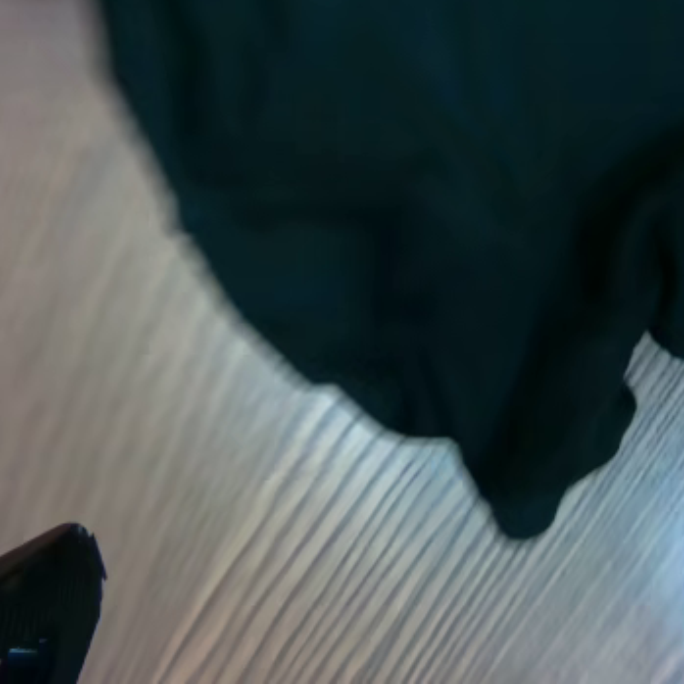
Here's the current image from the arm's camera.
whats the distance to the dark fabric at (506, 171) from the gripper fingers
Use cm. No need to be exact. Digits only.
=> 16
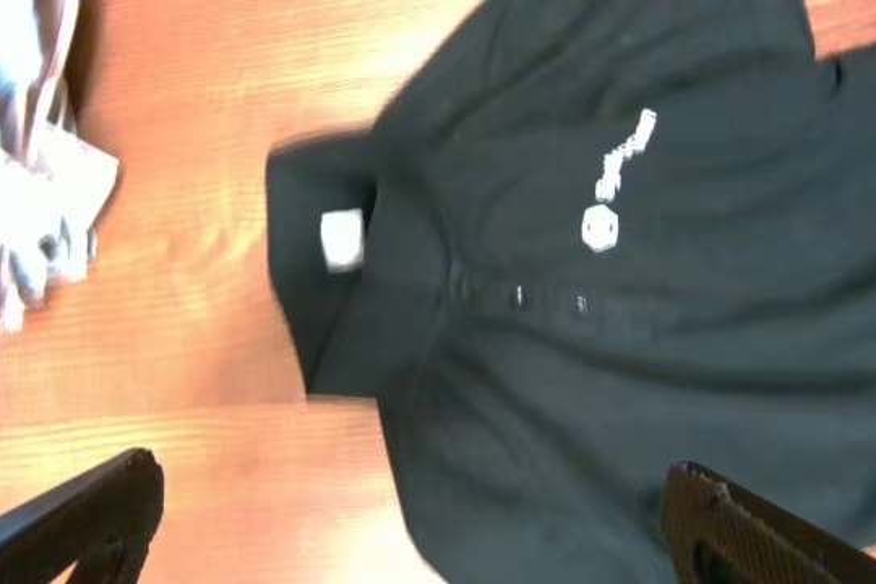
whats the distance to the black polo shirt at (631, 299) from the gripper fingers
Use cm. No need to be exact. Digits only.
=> 30
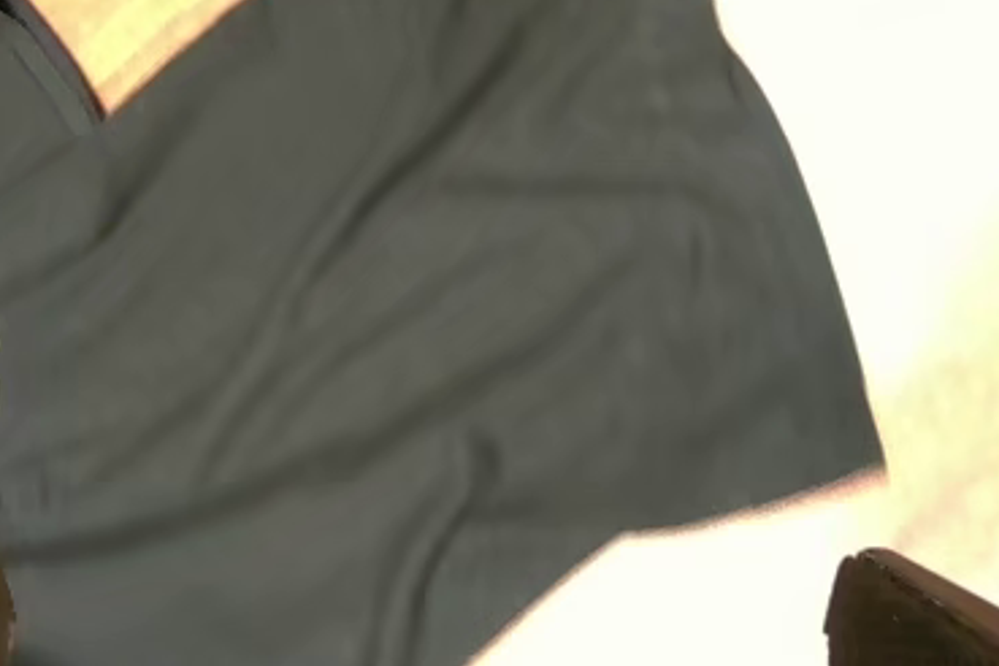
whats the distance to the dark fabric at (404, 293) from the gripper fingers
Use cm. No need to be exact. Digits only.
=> 33
